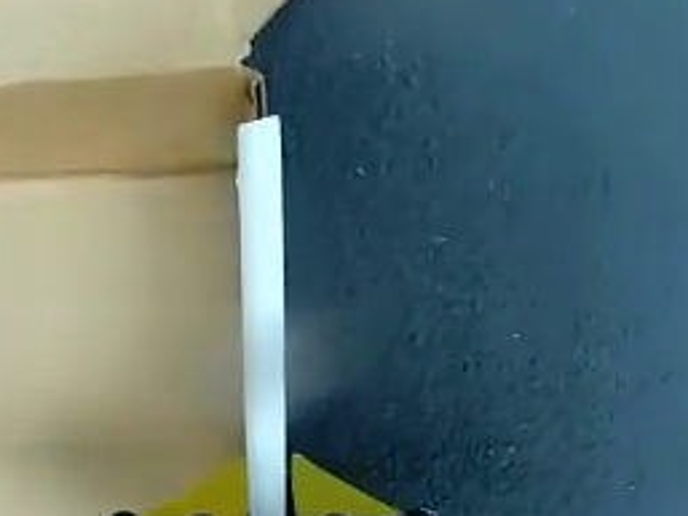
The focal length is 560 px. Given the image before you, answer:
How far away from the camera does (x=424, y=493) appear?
111mm

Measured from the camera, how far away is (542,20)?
0.113 metres

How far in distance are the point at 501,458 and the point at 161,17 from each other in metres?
0.116

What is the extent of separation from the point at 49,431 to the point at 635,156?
0.141 meters

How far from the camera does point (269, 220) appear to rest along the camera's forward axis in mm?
73

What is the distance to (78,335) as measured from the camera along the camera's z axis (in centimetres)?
10.3

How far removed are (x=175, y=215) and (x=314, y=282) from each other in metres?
0.030

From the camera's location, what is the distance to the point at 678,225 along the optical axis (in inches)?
4.66

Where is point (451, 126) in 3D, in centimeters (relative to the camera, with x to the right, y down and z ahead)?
(2.2, -2.6, 11.0)

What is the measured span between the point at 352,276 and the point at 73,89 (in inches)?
2.67

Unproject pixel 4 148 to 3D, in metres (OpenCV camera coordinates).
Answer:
(-0.070, -0.023, 0.101)

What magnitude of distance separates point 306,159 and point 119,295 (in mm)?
45

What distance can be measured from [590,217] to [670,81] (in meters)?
0.044

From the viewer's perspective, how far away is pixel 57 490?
0.328 feet

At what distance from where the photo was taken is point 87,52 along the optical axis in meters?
0.101

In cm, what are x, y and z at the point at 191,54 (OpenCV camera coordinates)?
(-2.9, -4.0, 10.3)

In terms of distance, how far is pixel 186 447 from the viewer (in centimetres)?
10.3

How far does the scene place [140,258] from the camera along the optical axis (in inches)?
4.16
